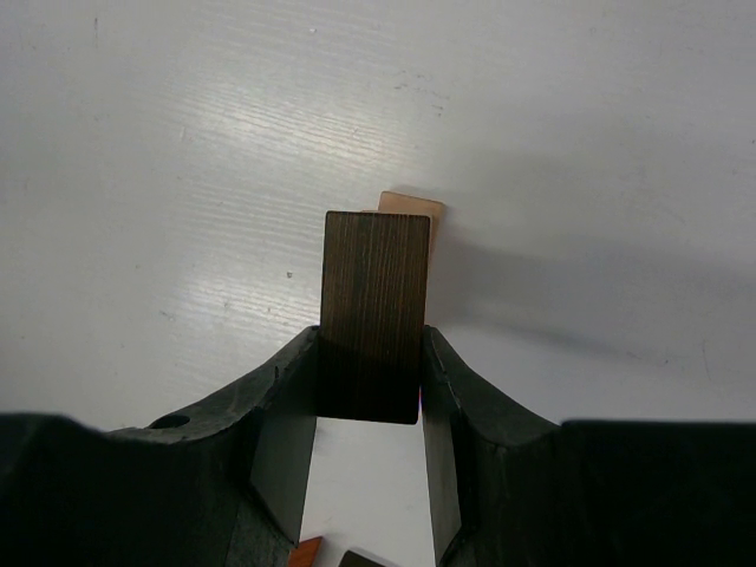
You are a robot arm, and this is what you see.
The light tan block near 409,203 stays still: does the gripper need to go right to line up with it?
A. No B. Yes
B. Yes
Given the location of the dark brown block near 376,312, what camera-frame translation (left/right, up/down, forward/back) would bring the light tan block near 409,203 to it?
A. left by 1.4 cm; down by 4.6 cm; back by 8.9 cm B. left by 1.4 cm; up by 4.6 cm; back by 8.9 cm
A. left by 1.4 cm; down by 4.6 cm; back by 8.9 cm
